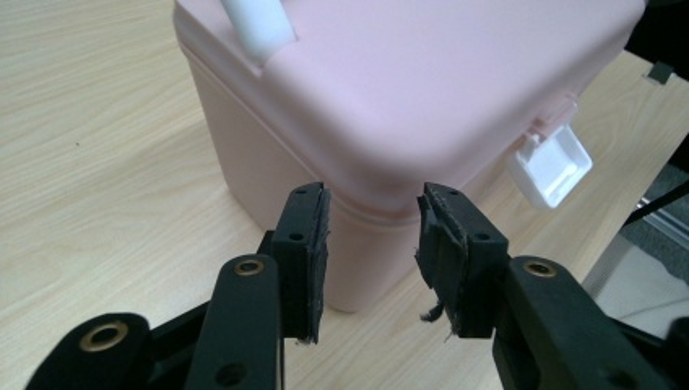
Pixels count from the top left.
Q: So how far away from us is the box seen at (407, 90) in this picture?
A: The camera is 125 mm from the box seen at (407, 90).
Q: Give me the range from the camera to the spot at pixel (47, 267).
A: Estimated at 225 mm.
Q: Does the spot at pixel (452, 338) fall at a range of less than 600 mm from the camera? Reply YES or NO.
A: YES
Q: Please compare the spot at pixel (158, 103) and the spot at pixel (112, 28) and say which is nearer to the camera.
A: Looks like the spot at pixel (158, 103).
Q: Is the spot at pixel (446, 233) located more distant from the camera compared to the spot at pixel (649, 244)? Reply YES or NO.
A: NO
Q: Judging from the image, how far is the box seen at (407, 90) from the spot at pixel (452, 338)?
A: approx 171 mm
